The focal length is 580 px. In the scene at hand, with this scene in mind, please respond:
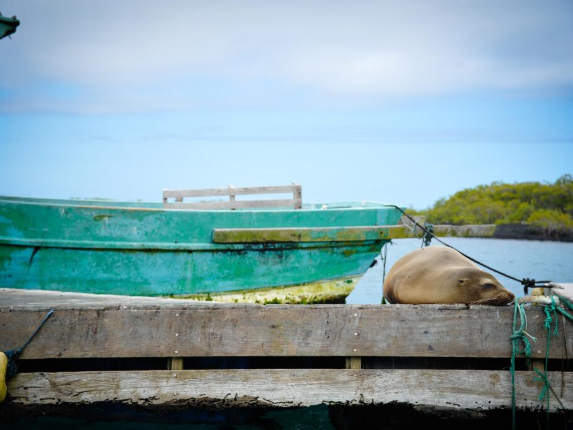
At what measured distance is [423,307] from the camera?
3873 millimetres

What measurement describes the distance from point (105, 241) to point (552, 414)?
19.5 ft

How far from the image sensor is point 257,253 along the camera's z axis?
27.8 ft

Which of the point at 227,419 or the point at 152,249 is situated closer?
the point at 227,419

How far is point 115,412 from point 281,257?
4506 millimetres

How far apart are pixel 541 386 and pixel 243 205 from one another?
618 cm

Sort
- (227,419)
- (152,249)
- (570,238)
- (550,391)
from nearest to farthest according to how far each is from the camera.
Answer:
(550,391) < (227,419) < (152,249) < (570,238)

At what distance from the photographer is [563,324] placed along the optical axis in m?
3.81

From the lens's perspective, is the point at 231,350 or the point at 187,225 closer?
the point at 231,350

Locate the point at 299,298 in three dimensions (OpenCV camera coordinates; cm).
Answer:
(20, 128, 883)

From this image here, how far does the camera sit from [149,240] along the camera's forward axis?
26.5ft

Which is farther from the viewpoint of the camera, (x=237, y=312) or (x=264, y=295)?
(x=264, y=295)

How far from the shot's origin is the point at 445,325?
3.84 metres

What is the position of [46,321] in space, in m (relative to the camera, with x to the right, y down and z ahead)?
(-1.60, 0.71, 3.87)

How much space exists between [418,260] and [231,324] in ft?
5.38

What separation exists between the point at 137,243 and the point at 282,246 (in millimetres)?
2057

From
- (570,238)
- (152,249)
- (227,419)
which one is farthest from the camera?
(570,238)

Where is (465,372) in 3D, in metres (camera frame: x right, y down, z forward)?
(1.21, 1.06, 3.88)

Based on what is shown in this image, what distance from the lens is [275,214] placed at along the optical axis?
8517 mm

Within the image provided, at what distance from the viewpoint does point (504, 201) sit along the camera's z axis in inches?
2503

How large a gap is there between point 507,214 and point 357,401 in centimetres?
6172

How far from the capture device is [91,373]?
3.93m

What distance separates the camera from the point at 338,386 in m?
3.89
